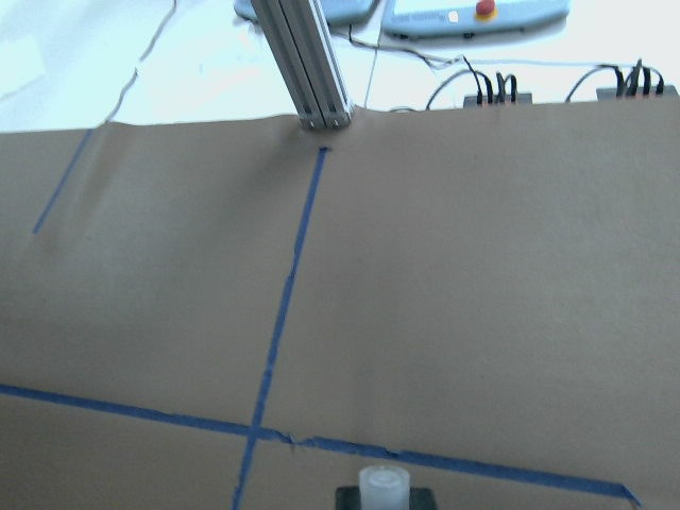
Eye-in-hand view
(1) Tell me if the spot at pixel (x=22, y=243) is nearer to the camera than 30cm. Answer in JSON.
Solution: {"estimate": false}
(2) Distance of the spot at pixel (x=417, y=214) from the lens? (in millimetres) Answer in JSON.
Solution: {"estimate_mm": 536}
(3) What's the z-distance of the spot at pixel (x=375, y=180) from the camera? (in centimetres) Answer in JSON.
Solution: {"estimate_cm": 57.4}
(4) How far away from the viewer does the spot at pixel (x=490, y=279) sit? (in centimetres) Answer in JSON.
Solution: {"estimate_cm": 47.6}
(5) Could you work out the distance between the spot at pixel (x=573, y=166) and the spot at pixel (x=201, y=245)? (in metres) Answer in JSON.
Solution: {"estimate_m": 0.428}
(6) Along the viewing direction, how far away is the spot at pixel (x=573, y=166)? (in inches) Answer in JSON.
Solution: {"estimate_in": 20.3}
